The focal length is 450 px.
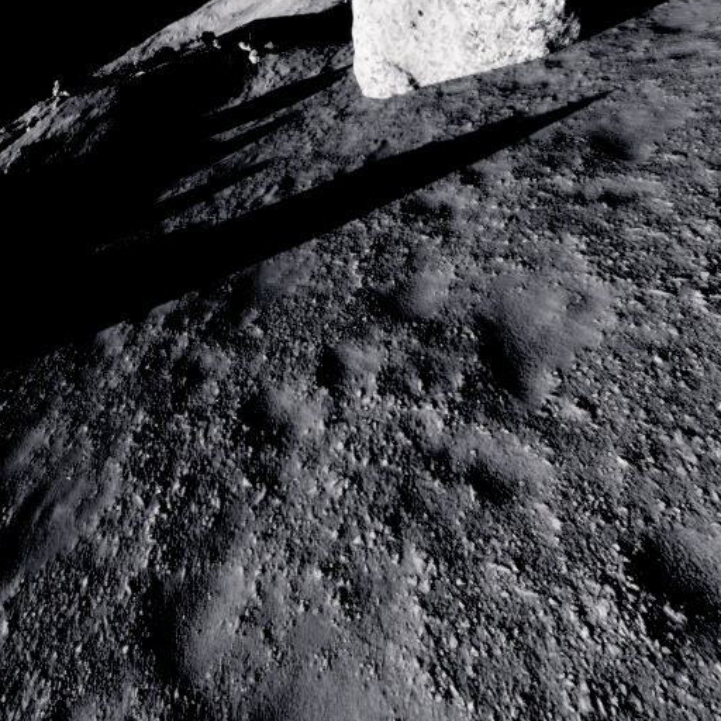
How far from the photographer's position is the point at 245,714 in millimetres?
3261

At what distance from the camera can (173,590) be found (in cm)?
413

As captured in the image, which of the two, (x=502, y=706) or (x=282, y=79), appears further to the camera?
(x=282, y=79)

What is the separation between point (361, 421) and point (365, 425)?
8 cm

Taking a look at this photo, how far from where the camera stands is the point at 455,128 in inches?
338

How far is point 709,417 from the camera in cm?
347

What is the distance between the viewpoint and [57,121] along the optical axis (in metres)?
20.0

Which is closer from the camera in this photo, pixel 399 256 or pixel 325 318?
pixel 325 318

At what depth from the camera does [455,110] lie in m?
9.19

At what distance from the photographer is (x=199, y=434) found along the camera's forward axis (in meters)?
5.34

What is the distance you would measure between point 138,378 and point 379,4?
916 cm

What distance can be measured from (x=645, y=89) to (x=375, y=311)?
229 inches

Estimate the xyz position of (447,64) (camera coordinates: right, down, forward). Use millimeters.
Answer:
(1964, -6700, 10275)

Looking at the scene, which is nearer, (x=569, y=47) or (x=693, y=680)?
(x=693, y=680)

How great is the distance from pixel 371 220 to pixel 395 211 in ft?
1.33

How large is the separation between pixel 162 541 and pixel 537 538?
11.6 ft

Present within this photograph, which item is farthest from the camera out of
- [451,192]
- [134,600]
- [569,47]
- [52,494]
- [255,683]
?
[569,47]

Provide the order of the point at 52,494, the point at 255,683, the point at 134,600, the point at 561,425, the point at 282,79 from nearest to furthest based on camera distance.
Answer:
the point at 255,683 → the point at 561,425 → the point at 134,600 → the point at 52,494 → the point at 282,79

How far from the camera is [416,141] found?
8804 mm

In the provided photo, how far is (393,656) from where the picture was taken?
10.4 ft

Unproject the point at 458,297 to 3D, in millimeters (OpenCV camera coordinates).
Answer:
(1174, -748, 5393)

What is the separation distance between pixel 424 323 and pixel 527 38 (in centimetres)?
774

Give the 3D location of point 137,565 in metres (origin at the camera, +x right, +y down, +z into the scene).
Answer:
(-2.19, 2.02, 4.44)
